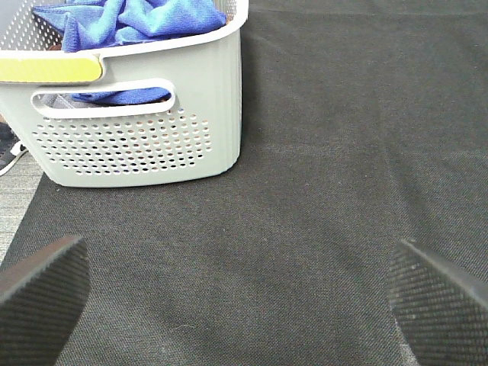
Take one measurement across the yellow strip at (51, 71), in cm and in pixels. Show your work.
True size ≈ 2.1 cm
Edges: (51, 57), (51, 83)
Size in pixels = 83 − 57 = 26 px
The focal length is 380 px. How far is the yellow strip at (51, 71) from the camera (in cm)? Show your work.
Depth = focal length × true size / size in pixels = 380 × 2.1 / 26 = 30.7 cm
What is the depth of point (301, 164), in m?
0.462
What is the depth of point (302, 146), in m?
0.482
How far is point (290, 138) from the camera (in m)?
0.491
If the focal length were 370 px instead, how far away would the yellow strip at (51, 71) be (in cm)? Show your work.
Depth = focal length × true size / size in pixels = 370 × 2.1 / 26 = 29.9 cm
